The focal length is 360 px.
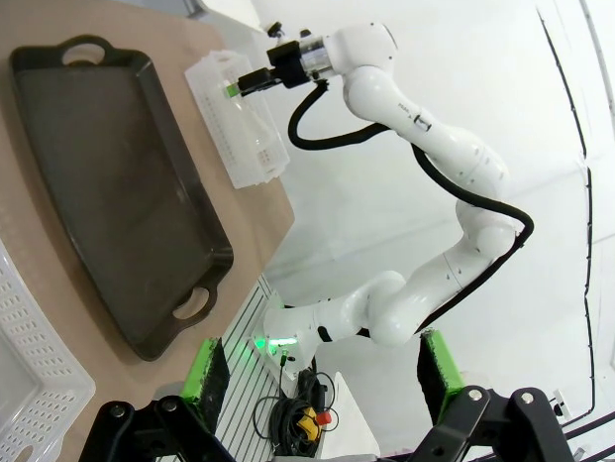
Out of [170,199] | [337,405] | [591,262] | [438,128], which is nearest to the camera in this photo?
[170,199]

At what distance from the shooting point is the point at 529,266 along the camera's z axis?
1.566 meters

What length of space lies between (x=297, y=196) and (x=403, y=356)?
1023 mm

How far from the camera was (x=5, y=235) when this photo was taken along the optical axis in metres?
0.252

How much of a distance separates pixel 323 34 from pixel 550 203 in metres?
1.309

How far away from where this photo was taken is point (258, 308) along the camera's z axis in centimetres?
100.7

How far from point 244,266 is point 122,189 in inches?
12.15

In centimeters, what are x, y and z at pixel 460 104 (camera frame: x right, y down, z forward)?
(66.3, -55.2, 140.8)

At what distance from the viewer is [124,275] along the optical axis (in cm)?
39.1

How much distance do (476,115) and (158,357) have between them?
1.527 m

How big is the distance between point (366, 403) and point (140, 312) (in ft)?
6.414

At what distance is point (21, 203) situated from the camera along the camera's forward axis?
27.7 cm

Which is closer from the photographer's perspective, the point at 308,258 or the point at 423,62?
the point at 423,62

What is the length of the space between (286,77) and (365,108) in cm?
17.1

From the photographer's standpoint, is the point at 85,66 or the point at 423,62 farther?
the point at 423,62

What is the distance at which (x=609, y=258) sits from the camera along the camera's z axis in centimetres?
143.6

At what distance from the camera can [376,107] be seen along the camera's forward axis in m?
0.591

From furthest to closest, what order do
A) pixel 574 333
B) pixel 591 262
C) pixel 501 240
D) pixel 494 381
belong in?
pixel 494 381, pixel 574 333, pixel 591 262, pixel 501 240

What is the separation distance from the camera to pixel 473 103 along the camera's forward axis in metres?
1.387

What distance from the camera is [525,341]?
1.725 m

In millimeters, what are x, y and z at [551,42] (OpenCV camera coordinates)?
(1071, -838, 1170)

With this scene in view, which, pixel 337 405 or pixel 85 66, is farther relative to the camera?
pixel 337 405

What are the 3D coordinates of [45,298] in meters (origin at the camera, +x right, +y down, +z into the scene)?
(-0.254, 0.065, 0.279)
